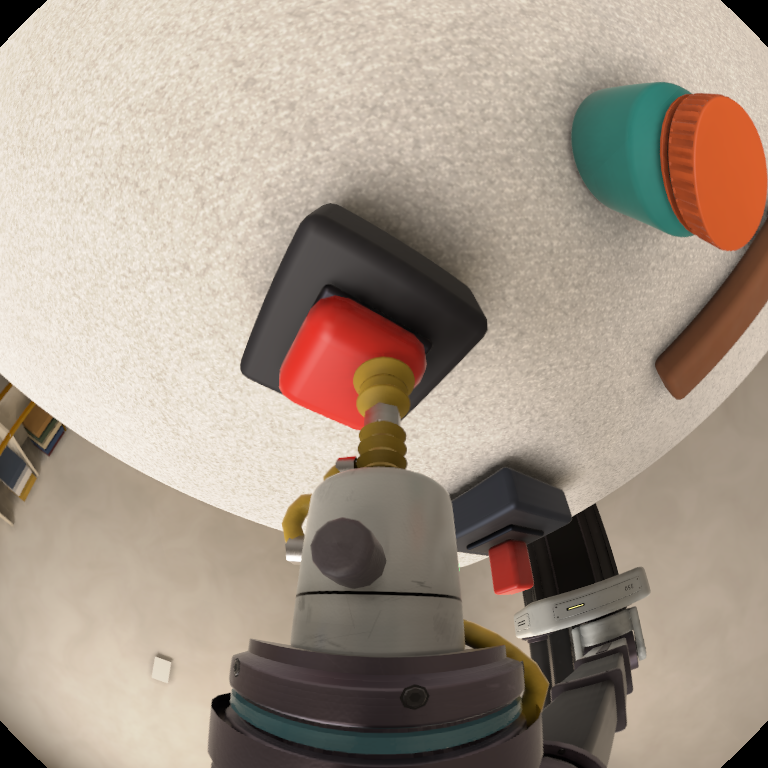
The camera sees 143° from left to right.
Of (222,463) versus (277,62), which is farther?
(222,463)

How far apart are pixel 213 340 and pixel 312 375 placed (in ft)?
0.456

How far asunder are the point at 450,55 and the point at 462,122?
0.042 meters

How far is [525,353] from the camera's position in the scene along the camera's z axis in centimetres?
21.6

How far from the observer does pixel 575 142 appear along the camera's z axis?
0.109m

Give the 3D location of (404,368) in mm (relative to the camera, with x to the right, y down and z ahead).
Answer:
(8, -6, 118)

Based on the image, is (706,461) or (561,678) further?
(706,461)

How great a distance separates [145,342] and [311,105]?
8.88 inches

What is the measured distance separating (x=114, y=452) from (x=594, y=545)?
1249 mm

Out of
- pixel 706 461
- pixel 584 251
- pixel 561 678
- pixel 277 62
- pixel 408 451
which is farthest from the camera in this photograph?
pixel 706 461

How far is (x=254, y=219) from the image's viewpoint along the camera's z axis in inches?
6.09

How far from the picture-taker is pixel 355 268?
0.119 meters

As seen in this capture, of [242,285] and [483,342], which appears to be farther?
[483,342]

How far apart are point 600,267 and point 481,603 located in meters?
3.073

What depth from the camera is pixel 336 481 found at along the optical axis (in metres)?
0.070

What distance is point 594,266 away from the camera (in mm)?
166

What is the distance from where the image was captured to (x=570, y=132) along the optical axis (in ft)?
0.365

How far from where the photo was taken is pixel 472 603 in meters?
2.337

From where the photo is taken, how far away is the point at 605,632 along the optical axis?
0.419 m

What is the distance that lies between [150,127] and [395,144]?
0.517ft

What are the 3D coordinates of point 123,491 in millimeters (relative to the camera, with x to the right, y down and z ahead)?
(-2086, 861, 1734)

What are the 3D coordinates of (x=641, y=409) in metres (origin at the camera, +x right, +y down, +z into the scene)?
(0.285, 0.028, 0.256)

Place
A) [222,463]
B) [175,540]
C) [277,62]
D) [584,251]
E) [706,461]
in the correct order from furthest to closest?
1. [175,540]
2. [706,461]
3. [222,463]
4. [584,251]
5. [277,62]
